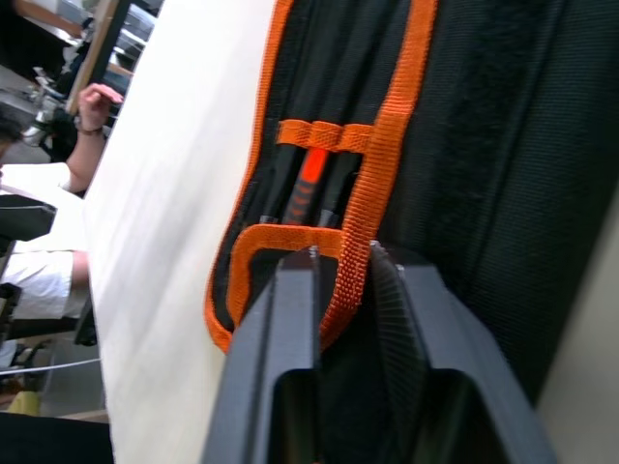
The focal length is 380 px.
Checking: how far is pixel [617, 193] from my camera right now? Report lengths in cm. Its depth is about 7.9 centimetres.
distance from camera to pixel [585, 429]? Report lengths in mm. 74 millimetres or so.
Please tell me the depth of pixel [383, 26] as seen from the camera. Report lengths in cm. Close to 13.0 centimetres.
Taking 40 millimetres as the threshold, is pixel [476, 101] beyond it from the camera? yes
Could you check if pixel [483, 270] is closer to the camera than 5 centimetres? no
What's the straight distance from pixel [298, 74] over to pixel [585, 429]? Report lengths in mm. Approximately 147 millimetres.
